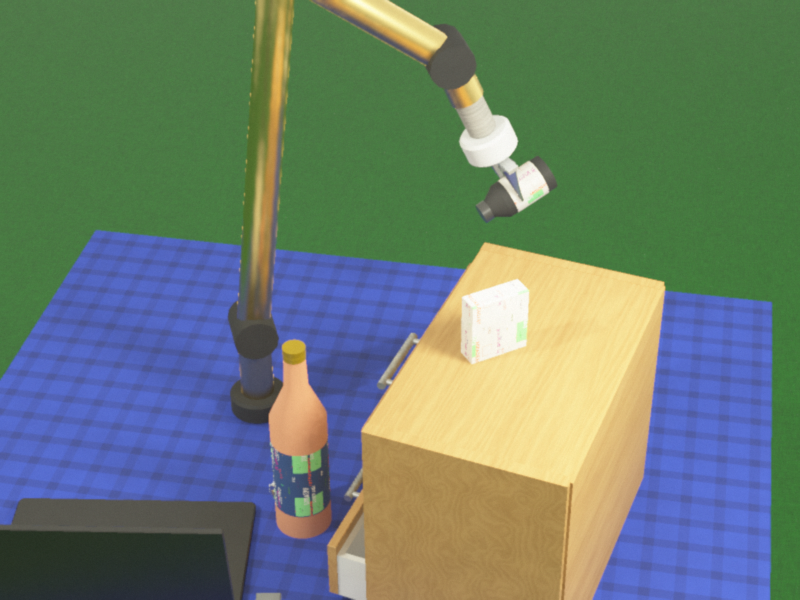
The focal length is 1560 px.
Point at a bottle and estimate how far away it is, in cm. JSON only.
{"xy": [508, 199], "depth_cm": 219.9}
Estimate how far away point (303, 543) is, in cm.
211.1
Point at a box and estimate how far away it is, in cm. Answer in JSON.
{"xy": [494, 321], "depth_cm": 186.7}
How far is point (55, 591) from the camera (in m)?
1.934
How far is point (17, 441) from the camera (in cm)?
228.3
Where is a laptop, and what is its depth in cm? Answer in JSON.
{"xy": [125, 550], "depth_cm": 186.4}
